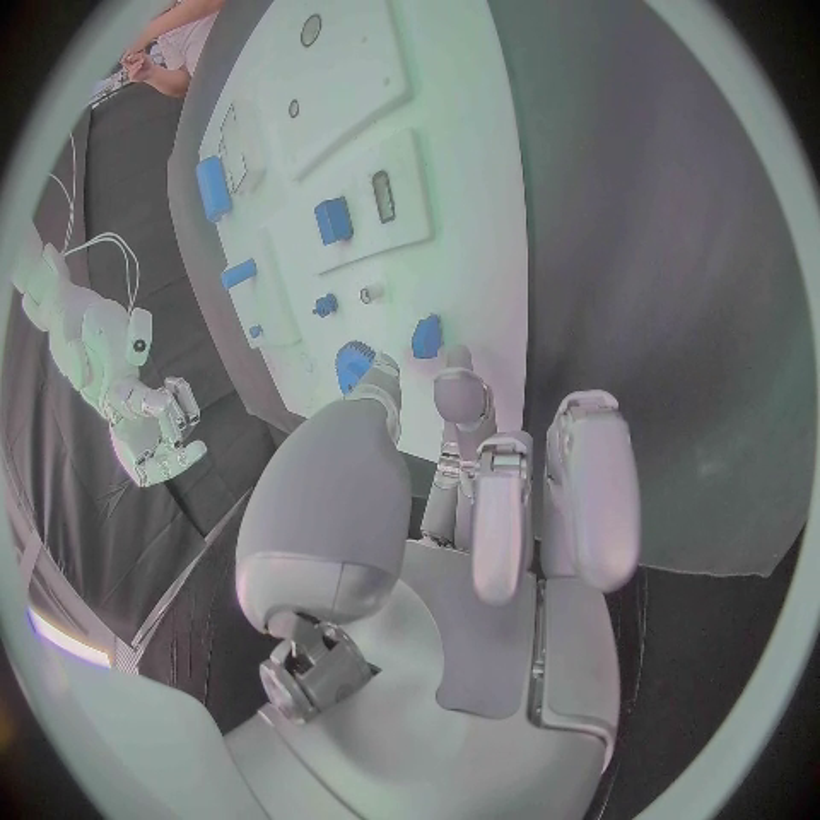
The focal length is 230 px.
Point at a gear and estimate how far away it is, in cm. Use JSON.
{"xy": [354, 364], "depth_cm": 19.5}
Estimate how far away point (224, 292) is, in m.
0.32
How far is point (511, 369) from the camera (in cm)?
13.9
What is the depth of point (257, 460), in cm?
121.4
